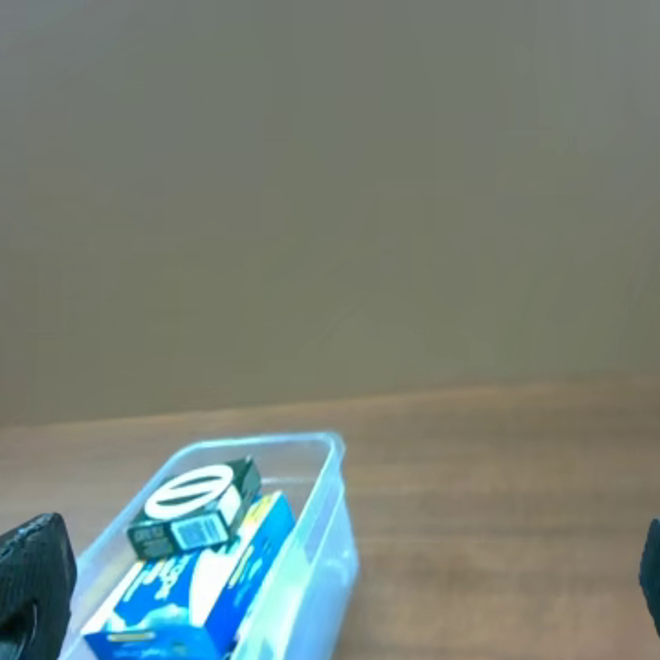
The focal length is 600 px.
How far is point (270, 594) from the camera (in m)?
0.280
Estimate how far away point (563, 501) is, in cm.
44.1
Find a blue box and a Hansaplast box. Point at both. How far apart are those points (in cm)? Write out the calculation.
Blue box: pixel (173, 611), depth: about 31.0 cm
Hansaplast box: pixel (189, 516), depth: about 34.4 cm
Difference across the image: about 4.0 cm
Depth difference = 34.4 - 31.0 = 3.4 cm
Distance = sqrt(difference across the image^2 + depth difference^2) = sqrt(4.0^2 + 3.4^2) = 5.2 cm
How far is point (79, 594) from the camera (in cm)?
32.8
